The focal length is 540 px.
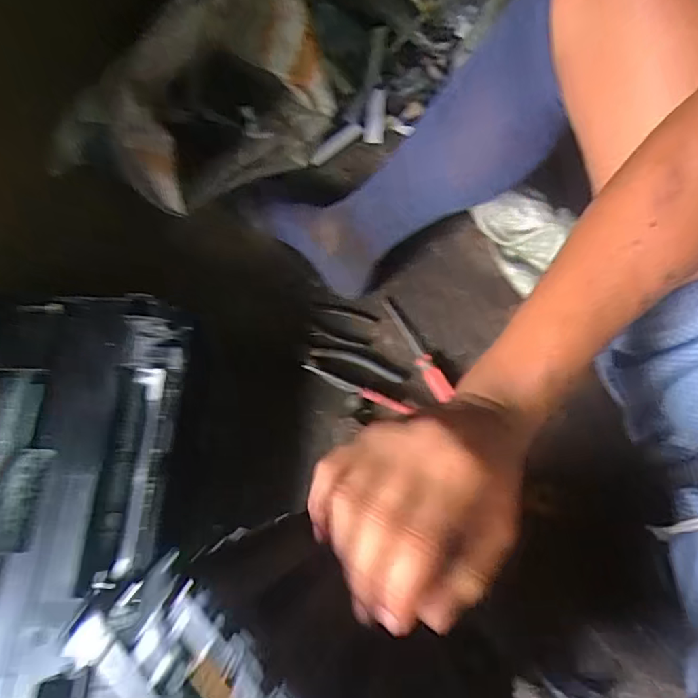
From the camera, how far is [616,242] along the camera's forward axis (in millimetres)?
316

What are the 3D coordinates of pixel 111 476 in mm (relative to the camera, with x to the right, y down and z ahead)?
(-279, 150, 638)

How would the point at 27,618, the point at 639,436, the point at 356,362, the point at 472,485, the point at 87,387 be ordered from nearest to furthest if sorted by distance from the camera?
the point at 472,485
the point at 639,436
the point at 27,618
the point at 87,387
the point at 356,362

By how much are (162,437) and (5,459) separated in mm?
236

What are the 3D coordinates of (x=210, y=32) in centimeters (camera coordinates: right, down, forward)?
(-18.9, -43.3, 76.3)

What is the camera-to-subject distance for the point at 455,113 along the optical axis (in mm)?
501

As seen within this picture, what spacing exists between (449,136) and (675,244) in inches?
10.79

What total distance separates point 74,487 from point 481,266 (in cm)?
59.0

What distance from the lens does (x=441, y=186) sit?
581 mm

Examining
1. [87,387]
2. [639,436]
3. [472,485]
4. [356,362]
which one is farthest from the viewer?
[356,362]

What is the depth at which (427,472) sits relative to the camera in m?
0.255

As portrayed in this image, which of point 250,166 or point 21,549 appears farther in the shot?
point 250,166

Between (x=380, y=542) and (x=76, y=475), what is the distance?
45.9cm

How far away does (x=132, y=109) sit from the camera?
2.302 ft

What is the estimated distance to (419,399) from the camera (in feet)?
2.291

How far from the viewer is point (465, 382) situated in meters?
0.339

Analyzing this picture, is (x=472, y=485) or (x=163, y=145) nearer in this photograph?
(x=472, y=485)

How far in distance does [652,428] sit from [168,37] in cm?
77.0

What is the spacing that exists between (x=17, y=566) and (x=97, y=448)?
0.134 m

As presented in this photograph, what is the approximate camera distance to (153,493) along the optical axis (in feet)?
1.806

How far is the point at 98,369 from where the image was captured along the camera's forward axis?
0.637m

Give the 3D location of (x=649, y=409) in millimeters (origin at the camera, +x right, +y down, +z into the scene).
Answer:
(251, 51, 445)

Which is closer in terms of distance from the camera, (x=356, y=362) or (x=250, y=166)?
(x=356, y=362)
